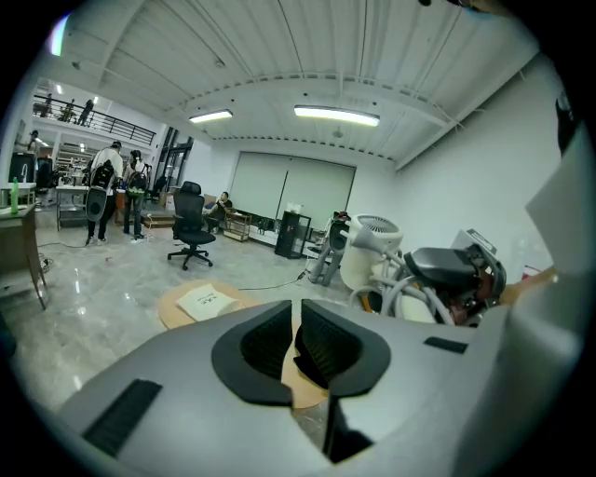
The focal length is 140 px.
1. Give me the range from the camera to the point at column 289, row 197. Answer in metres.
The depth is 3.767 m.
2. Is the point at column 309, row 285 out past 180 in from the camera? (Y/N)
N.
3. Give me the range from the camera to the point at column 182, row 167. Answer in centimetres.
Roughly 475.8 cm.
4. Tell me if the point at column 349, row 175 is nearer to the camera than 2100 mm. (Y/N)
N.
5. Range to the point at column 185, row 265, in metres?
I'd say 1.715 m.
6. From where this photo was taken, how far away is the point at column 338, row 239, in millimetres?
It's 1893 mm away.
